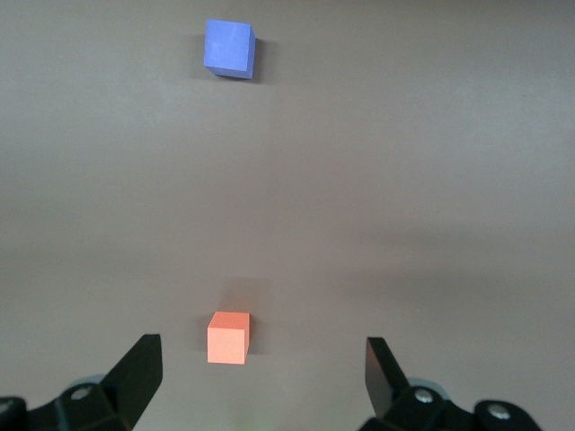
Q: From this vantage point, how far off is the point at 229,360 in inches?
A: 22.4 inches.
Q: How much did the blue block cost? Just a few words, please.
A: Can't tell from the photo.
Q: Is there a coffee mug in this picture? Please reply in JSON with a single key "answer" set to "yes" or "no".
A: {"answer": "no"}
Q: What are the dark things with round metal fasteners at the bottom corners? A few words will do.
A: The gripper's fingers.
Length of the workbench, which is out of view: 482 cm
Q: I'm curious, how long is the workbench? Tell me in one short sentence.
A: The workbench is 482 cm long.
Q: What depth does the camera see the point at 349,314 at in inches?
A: 24.1 inches.
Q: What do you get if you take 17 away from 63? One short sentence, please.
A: Taking 17 away from 63 leaves 46.
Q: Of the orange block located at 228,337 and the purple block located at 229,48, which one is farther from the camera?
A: The orange block.
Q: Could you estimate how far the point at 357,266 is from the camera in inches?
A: 23.4 inches.
